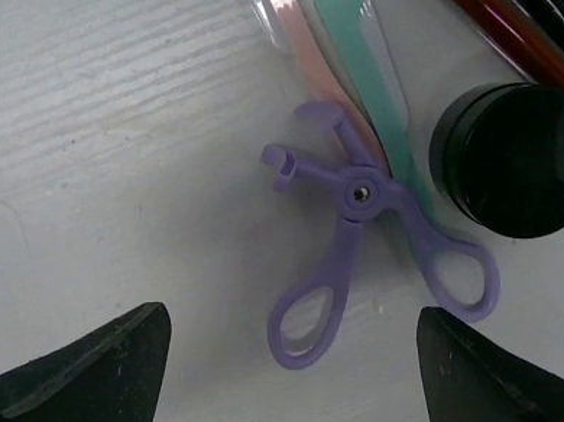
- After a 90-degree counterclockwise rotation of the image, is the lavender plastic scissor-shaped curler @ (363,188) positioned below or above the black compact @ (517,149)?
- below
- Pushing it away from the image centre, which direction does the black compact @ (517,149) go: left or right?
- right
